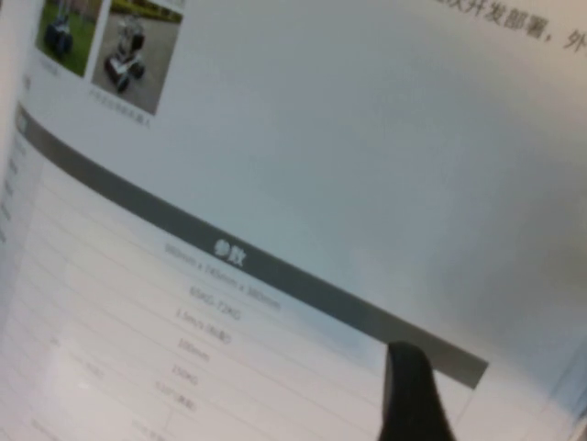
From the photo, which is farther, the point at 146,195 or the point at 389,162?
the point at 146,195

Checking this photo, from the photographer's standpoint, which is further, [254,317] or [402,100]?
[254,317]

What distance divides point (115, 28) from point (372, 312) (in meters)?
0.106

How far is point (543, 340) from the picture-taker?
127 millimetres

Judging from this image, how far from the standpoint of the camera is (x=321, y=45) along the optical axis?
5.35 inches

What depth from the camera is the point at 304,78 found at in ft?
0.454

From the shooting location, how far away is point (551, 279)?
12.5cm

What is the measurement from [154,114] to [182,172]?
18mm

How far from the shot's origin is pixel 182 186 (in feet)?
0.509

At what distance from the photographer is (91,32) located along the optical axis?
16.2 centimetres

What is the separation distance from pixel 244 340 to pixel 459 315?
5.8 cm

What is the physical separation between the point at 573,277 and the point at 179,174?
0.102 m

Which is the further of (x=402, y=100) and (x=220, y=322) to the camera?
(x=220, y=322)

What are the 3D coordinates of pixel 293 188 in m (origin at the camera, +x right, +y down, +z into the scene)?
(0.001, -0.011, 0.142)

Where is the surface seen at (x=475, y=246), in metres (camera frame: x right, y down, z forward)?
(0.043, 0.003, 0.129)

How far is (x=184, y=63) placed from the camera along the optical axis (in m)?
0.150

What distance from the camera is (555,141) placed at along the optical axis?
0.120 meters

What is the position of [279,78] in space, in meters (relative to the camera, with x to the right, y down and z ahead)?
(-0.003, -0.039, 0.141)

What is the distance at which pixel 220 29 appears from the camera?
0.477 feet

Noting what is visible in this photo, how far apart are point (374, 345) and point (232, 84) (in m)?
0.076
